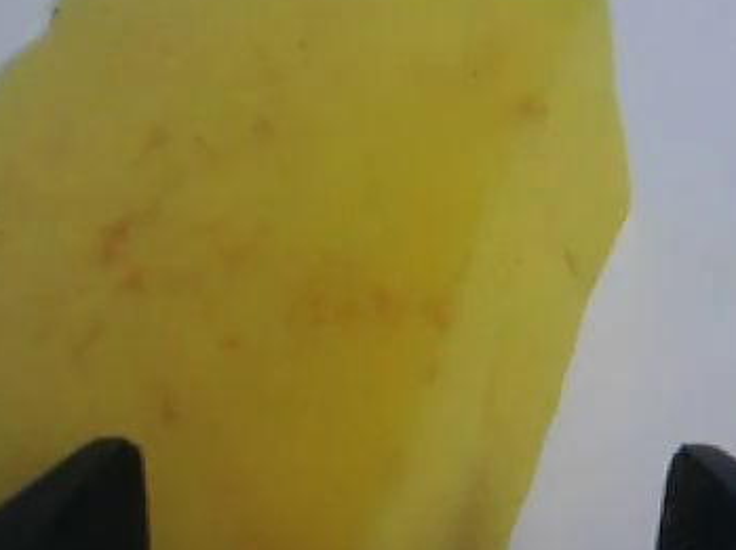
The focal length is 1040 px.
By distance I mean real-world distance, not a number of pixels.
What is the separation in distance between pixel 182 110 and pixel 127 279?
3.2cm

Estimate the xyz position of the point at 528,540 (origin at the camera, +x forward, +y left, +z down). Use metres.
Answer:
(0.176, -0.027, 0.045)

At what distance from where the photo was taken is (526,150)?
0.491ft

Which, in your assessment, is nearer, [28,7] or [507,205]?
[507,205]

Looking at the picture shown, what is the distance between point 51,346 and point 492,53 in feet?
0.258

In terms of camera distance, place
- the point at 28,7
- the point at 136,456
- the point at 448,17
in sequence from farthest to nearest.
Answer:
the point at 28,7, the point at 448,17, the point at 136,456

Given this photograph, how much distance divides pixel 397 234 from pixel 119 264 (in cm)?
4.3

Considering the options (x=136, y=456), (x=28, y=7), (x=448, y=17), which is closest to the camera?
(x=136, y=456)

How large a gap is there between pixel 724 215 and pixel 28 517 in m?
0.144

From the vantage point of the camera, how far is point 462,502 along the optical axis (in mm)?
151

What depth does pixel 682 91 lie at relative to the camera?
0.700 ft

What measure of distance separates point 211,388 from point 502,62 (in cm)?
6.5

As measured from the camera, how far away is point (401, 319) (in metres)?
0.139

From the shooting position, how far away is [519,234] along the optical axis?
0.153 m

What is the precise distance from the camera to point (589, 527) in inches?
6.81

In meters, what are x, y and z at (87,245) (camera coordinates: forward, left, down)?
(0.161, 0.043, -0.005)

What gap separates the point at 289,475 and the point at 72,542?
4.1 cm

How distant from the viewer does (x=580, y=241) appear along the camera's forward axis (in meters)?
0.181

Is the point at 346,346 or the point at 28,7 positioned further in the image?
the point at 28,7

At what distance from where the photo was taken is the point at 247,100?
16.7cm

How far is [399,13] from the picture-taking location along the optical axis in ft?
0.553

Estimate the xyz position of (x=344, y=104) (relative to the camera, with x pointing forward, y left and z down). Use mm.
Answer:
(161, 4, -26)

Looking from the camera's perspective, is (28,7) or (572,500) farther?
(28,7)
